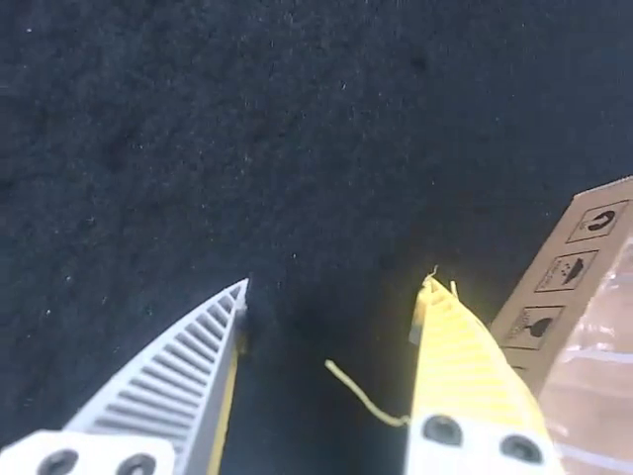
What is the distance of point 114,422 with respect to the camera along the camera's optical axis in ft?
0.266

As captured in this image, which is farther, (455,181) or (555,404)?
(455,181)

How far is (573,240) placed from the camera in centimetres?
20.1

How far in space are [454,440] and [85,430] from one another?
64 mm

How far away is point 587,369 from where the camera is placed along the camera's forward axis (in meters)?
0.159

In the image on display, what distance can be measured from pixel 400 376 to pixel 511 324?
53mm

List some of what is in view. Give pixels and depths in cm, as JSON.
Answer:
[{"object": "table", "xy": [198, 119], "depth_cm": 19.0}]

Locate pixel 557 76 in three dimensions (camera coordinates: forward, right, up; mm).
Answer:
(239, 134, 82)

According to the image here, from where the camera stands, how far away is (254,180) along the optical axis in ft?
0.628

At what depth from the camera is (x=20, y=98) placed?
0.573 ft

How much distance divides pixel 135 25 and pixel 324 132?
92mm

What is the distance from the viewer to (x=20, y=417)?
0.155m

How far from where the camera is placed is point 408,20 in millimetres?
223

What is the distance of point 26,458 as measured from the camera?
68mm

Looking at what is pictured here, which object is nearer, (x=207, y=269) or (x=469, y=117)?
(x=207, y=269)

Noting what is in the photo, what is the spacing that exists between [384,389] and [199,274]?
0.296ft

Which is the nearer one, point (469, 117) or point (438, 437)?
point (438, 437)

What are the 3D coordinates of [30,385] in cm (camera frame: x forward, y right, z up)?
(15.8, -9.6, -5.4)
